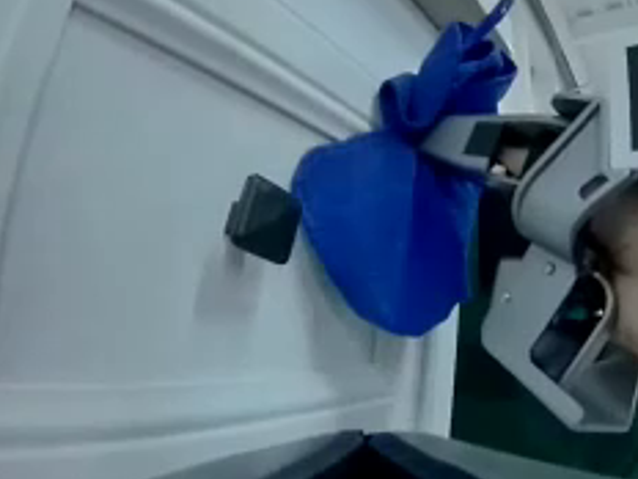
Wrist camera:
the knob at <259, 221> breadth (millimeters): 29
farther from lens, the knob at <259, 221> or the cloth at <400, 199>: cloth
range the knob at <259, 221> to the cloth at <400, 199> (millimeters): 88
